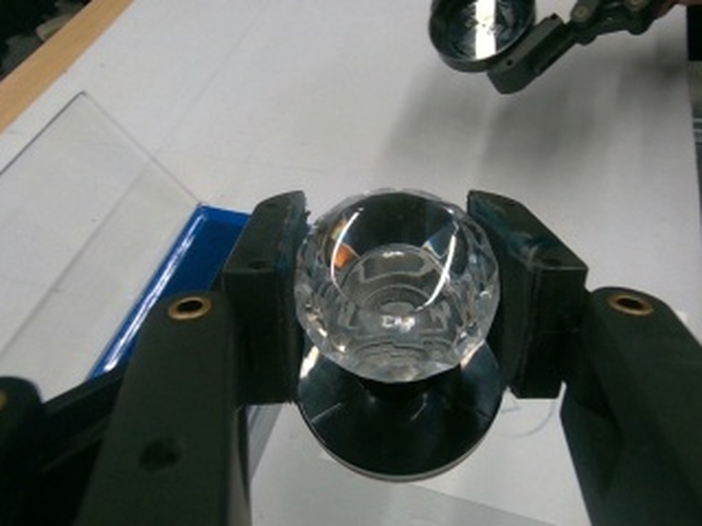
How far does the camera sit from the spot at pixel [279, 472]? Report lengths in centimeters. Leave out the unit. 20.6
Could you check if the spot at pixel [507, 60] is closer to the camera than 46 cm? Yes
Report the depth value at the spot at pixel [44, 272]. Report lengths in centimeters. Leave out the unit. 22.1
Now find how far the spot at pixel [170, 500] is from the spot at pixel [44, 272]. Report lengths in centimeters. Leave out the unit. 21.5
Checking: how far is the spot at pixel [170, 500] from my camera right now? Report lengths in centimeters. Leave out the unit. 4.7
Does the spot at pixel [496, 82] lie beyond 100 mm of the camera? Yes
